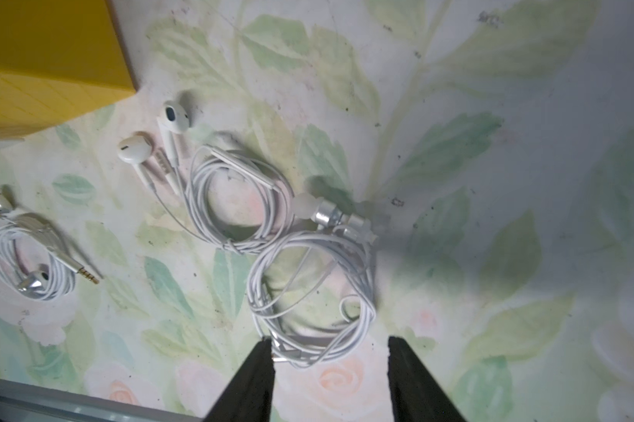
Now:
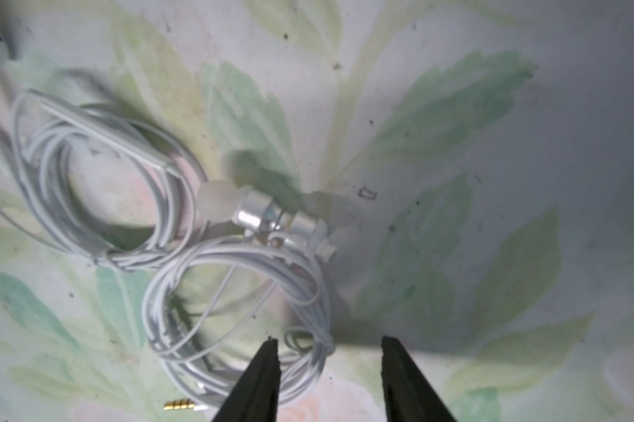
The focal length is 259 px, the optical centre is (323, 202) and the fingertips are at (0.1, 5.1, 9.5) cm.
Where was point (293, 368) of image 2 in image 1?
[342, 334]
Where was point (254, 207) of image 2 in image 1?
[325, 210]
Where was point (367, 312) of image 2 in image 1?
[400, 288]
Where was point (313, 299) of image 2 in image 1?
[361, 275]
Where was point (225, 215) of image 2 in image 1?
[308, 215]
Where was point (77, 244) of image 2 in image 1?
[213, 235]
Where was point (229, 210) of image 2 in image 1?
[311, 211]
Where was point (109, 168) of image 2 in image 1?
[233, 188]
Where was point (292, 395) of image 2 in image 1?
[342, 352]
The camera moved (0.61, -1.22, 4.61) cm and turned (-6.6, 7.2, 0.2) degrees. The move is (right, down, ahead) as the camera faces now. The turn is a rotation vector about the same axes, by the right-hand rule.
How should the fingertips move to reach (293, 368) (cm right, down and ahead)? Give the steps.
Same point in image 1: (342, 334)
Lens distortion: small
Corrected for the turn = (342, 334) rotated by (6.6, -7.2, -0.2) degrees = (310, 298)
Shift in y = 298 − 368 = -70 px
Pixels from centre = 298 − 202 = 96 px
Depth = (focal length × move down − pixels from centre × move ahead) ÷ shift = (259 × (-1.22) − 96 × 4.61) ÷ (-70) = (-315.98 − 442.56) ÷ (-70) = -758.54 ÷ (-70) = 10.8 cm
Right of the camera ≈ -1.3 cm
Down from the camera ≈ 6.5 cm
Offset = (right, down, depth) − fingertips = (-1.3, 6.5, 10.8) − (0.1, 5.1, 9.5) = (-1.4, 1.4, 1.3) cm
Between the fingers? no
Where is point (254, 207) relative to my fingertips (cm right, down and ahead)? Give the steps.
Same point in image 1: (325, 210)
Lens distortion: small
Corrected for the turn = (325, 210) rotated by (6.6, -7.2, -0.2) degrees = (292, 180)
Shift in x = 292 − 254 = 38 px
Pixels from centre = 292 − 323 = -31 px
Depth = (focal length × move right − pixels from centre × move ahead) ÷ shift = (259 × 0.61 − (-31) × 4.61) ÷ 38 = (157.99 − (-142.91)) ÷ 38 = 300.9 ÷ 38 = 7.9 cm
Right of the camera = (x − centre x) × depth ÷ focal length = (254 − 323) × 7.9 ÷ 259 = -2.1 cm
Down from the camera = (y − centre y) × depth ÷ focal length = (207 − 202) × 7.9 ÷ 259 = 0.2 cm
Offset = (right, down, depth) − fingertips = (-2.1, 0.2, 7.9) − (0.1, 5.1, 9.5) = (-2.2, -4.9, -1.6) cm
Between the fingers? no
